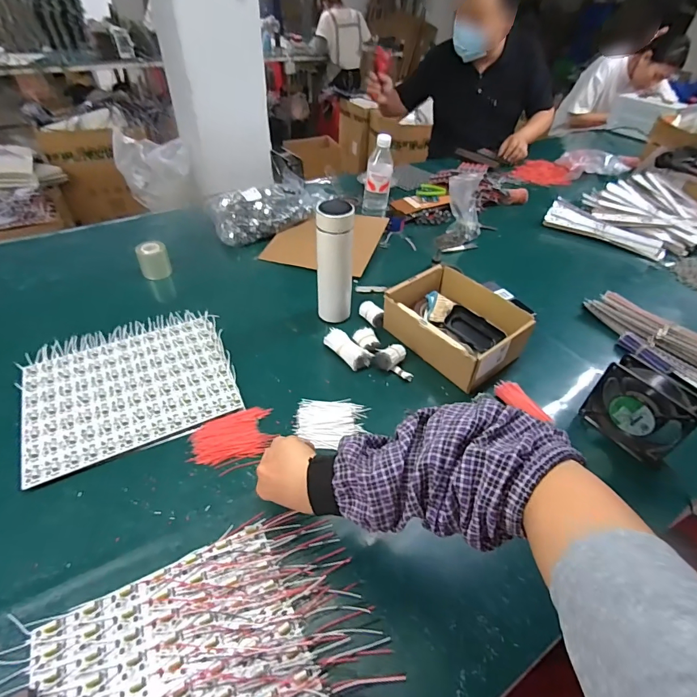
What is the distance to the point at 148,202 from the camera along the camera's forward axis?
2348 millimetres

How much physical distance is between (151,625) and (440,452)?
1.193 ft

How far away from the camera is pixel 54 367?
0.670 metres

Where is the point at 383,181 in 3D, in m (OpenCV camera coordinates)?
(0.089, -0.425, 1.007)

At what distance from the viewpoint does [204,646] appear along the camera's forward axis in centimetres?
40.7

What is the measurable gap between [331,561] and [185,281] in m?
0.745

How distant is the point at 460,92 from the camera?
172.8cm

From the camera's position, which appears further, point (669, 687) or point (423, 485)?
point (423, 485)

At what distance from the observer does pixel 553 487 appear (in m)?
0.312

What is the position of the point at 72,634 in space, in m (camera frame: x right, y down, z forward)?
(-0.290, 0.300, 0.415)

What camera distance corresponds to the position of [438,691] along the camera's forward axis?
38.7 centimetres

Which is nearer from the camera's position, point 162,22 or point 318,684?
point 318,684

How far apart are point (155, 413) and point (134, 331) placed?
0.213 m

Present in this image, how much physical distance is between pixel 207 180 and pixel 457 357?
7.006 ft

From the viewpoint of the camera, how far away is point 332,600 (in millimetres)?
440

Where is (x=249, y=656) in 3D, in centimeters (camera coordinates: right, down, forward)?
(-10.1, 31.2, 40.1)

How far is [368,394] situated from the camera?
675 millimetres

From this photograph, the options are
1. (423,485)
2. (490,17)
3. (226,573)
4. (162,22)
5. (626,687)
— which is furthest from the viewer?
(162,22)

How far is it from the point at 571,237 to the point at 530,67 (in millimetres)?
932

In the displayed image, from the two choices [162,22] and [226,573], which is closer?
[226,573]

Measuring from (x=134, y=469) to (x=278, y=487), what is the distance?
24.6cm

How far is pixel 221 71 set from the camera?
1.893 m

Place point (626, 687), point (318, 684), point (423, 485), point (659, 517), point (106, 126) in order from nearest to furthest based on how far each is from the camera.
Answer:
point (626, 687) → point (423, 485) → point (318, 684) → point (659, 517) → point (106, 126)
